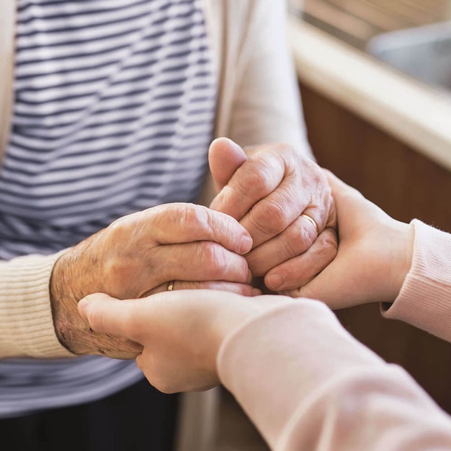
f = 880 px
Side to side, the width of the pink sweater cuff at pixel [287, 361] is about 80 mm.
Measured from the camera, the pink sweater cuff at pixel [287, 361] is 548 mm away.
